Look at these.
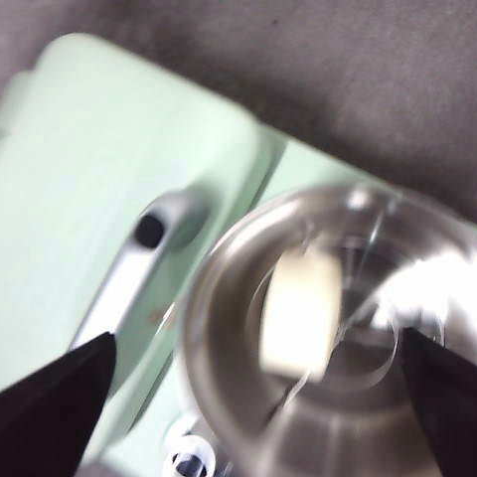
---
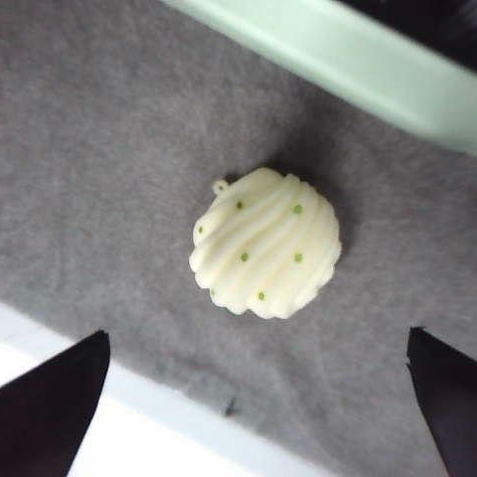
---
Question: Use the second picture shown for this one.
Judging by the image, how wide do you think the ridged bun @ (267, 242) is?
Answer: 2.1in

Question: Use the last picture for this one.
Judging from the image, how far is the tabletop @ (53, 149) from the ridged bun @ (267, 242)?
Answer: 3.9in

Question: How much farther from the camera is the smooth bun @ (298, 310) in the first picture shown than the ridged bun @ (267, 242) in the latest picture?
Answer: 2.2in

